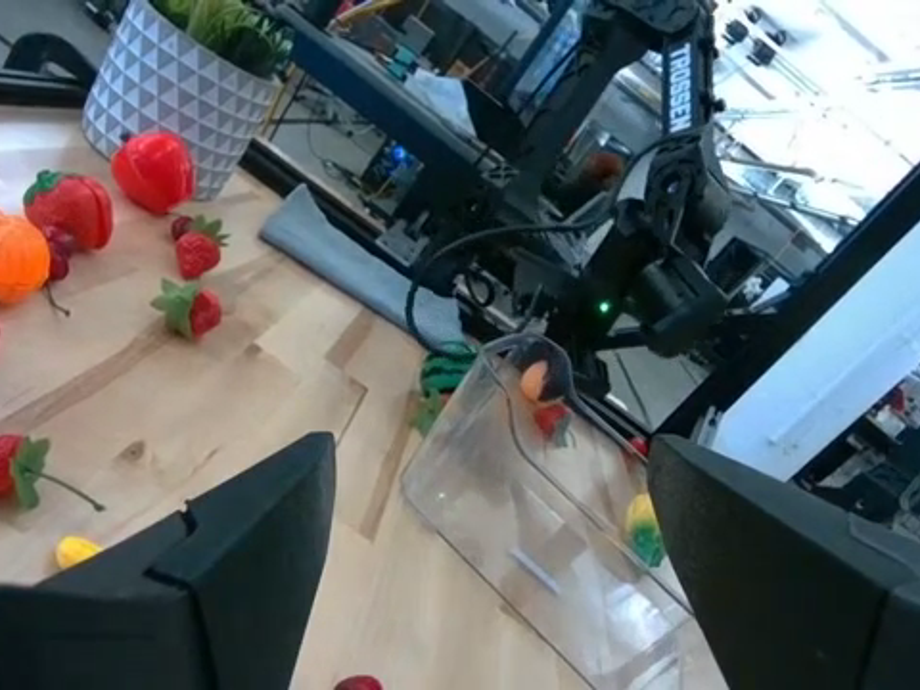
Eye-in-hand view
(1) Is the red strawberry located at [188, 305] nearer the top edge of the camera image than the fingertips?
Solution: Yes
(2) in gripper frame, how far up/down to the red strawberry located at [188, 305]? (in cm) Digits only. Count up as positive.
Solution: -3.3
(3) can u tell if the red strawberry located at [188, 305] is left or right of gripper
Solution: left
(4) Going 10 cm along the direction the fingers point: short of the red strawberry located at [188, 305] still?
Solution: Yes
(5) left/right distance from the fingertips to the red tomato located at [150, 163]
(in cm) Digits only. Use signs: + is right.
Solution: -19.9
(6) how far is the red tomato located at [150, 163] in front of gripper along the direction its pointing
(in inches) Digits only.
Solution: 12.7
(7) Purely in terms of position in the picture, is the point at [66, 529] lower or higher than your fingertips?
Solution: Lower
